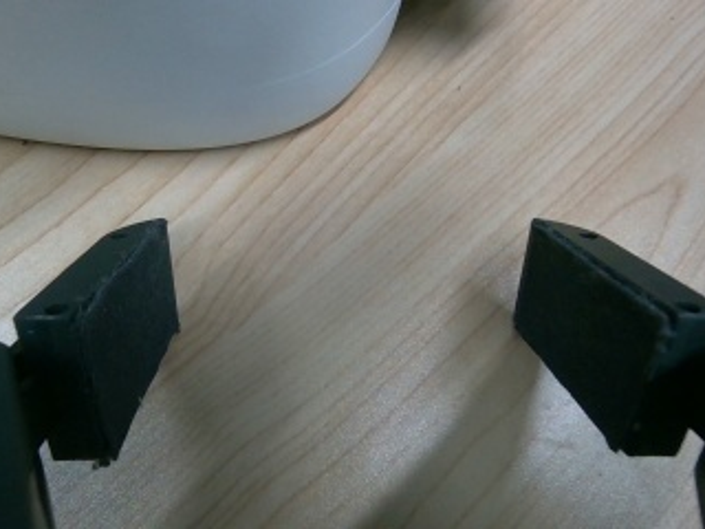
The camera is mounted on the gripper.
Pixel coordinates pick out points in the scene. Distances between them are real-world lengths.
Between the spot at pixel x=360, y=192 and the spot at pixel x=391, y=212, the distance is 1 centimetre.
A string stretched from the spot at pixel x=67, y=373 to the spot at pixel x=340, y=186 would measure 7 centimetres.
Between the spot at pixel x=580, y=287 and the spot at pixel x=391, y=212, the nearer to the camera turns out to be the spot at pixel x=580, y=287.
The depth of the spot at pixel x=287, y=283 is 10 centimetres.
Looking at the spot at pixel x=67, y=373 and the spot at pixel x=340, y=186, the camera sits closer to the spot at pixel x=67, y=373.
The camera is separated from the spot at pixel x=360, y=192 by 12 centimetres.
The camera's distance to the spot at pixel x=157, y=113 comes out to 10 centimetres.
